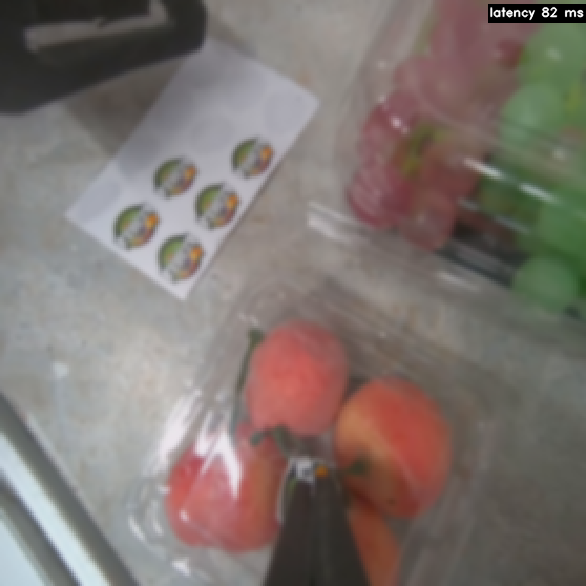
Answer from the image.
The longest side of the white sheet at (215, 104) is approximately 12 cm.
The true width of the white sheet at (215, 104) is 7 cm.
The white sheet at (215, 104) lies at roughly 18 cm from the camera.
